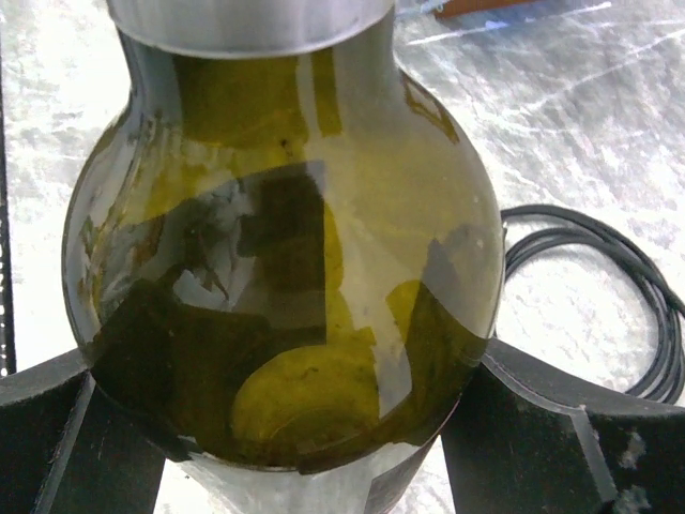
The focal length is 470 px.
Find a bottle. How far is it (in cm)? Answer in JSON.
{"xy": [284, 248], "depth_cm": 6.2}
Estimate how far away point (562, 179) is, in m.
0.357
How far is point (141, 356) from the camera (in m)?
0.071
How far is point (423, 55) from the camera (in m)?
0.400
